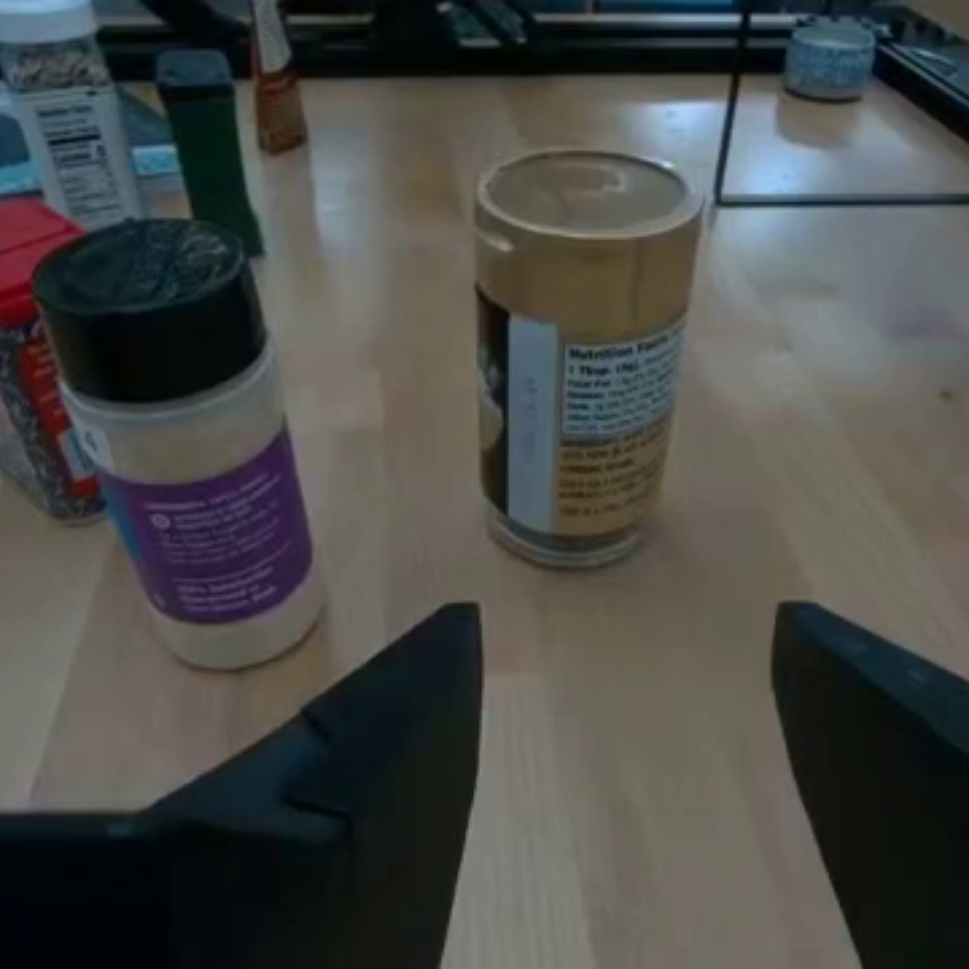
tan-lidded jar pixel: (582, 356)
